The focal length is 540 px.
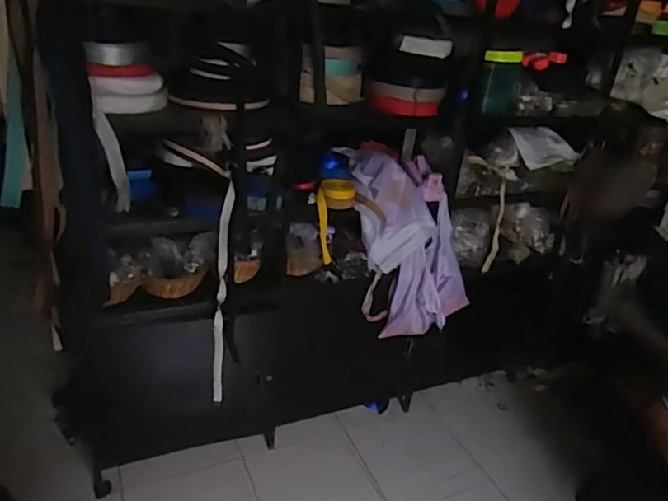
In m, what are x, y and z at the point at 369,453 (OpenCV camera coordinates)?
(0.120, 0.696, 1.821)

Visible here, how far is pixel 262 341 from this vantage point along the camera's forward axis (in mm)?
1633

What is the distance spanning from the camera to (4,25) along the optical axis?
104.6cm

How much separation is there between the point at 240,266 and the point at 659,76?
1514mm

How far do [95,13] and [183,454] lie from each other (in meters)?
1.38

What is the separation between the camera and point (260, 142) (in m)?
1.39

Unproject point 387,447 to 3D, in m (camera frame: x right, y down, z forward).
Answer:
(0.183, 0.680, 1.831)

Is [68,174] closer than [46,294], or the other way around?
[68,174]

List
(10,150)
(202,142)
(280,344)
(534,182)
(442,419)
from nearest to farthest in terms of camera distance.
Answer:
(10,150), (202,142), (280,344), (534,182), (442,419)

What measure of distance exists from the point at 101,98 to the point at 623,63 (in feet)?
5.03

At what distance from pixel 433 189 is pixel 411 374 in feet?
2.55

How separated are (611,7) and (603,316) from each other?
1146 millimetres

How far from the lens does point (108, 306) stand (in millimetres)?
1420

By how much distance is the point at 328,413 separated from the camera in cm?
197.1

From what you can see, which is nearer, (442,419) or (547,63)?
(547,63)

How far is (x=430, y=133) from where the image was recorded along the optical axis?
1.76 metres

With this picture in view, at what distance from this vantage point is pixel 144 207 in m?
1.34

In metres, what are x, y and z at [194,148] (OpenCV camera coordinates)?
(-0.351, -0.255, 1.353)

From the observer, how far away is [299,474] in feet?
5.78

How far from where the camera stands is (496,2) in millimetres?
1456

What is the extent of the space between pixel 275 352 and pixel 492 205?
0.87 meters

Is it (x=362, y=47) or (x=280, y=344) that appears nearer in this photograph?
(x=362, y=47)

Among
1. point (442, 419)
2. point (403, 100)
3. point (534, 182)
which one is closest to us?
point (403, 100)
